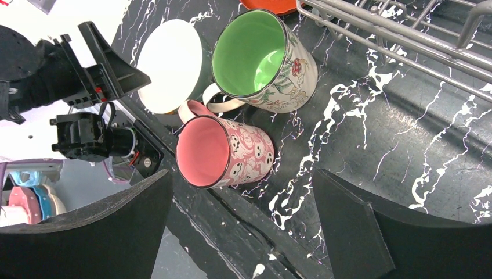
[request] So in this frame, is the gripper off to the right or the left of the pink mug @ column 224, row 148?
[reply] right
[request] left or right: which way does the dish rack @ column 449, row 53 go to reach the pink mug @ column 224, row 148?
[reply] left
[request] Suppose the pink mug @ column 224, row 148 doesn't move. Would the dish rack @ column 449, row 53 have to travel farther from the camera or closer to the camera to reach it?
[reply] farther
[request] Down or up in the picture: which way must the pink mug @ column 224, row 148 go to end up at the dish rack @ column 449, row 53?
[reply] up
